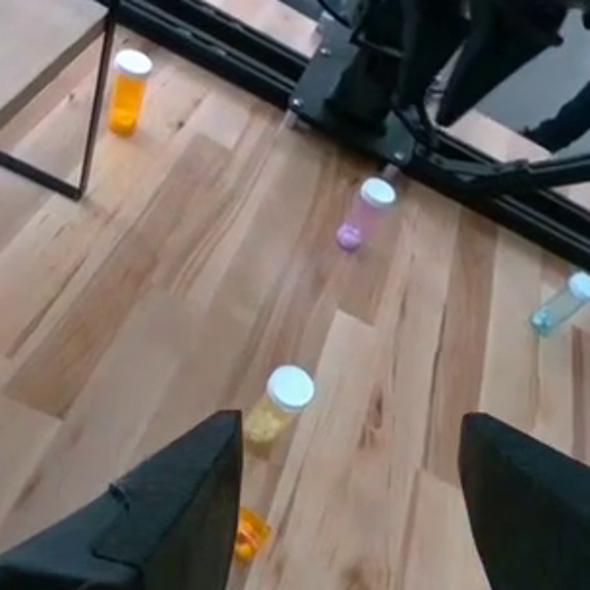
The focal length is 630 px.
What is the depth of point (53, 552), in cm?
6.0
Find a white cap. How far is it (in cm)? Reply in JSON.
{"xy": [291, 385], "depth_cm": 35.8}
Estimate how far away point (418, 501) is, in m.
0.420
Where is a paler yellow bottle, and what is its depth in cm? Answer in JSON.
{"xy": [132, 64], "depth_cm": 46.4}
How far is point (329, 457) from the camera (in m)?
0.414
